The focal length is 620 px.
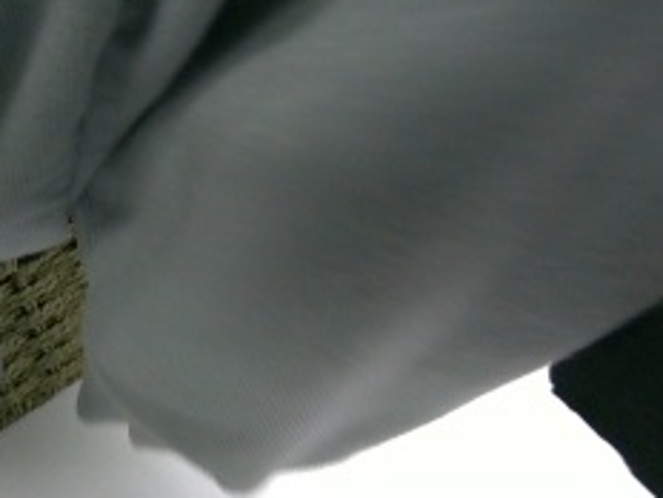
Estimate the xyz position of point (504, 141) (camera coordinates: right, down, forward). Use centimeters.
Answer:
(1.8, -1.2, 7.2)

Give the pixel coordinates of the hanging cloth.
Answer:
[332,176]

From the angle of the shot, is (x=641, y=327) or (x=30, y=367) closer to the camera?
(x=641, y=327)

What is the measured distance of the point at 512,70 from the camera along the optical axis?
0.223ft

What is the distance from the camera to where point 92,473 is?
0.23m

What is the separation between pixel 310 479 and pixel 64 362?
0.12 m

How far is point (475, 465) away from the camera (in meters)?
0.24

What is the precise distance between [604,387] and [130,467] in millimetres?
192

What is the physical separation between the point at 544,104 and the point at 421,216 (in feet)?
0.06

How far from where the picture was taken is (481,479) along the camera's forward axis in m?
0.24

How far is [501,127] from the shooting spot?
0.07 m

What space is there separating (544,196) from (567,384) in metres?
0.04

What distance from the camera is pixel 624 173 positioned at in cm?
7.7

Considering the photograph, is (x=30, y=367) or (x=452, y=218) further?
(x=30, y=367)

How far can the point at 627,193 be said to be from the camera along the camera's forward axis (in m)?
0.08

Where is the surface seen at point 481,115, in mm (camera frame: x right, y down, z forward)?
(16, -14, 70)

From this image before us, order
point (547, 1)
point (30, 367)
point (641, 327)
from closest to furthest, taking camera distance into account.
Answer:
1. point (547, 1)
2. point (641, 327)
3. point (30, 367)

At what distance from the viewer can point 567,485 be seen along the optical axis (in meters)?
0.24
